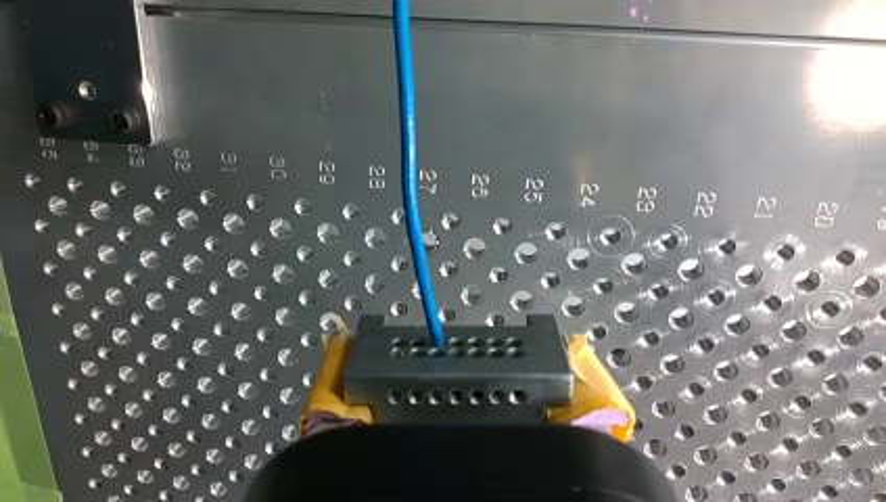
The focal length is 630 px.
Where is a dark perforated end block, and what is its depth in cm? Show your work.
Pixel: (490, 379)
Edge pixels: (347, 370), (569, 370)
Span in the image = 569 - 347 = 222 px
True span ≈ 4.0 cm
Distance = focal length · true span / span in the image = 630 · 4.0 / 222 = 11.4 cm
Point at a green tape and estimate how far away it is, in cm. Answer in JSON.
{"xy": [26, 467], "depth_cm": 33.2}
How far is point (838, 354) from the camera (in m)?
0.235
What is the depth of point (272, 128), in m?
0.240
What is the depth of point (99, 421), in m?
0.310
